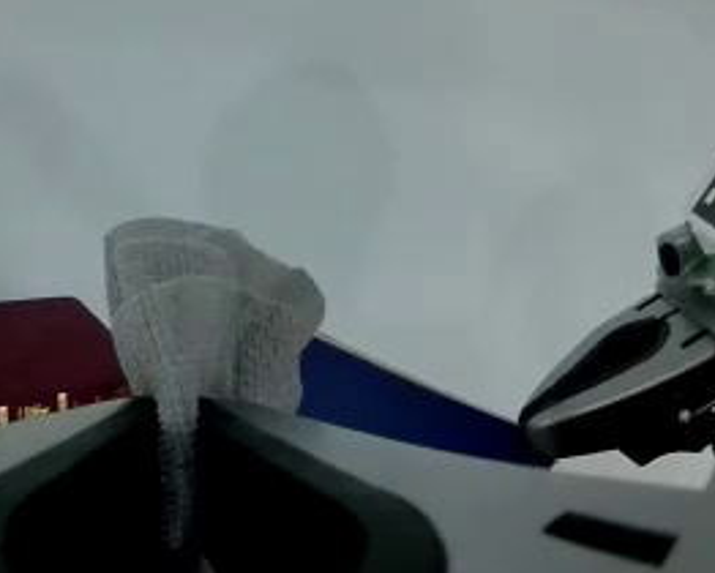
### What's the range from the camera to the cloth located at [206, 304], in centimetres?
That's 10 cm.

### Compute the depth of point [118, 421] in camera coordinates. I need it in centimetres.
Maybe 8 cm.

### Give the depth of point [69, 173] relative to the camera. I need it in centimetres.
Roughly 45 cm from the viewpoint.

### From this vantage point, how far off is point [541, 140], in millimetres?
Looks like 526 mm.

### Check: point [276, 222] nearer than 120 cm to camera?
yes

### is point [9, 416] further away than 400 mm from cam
no

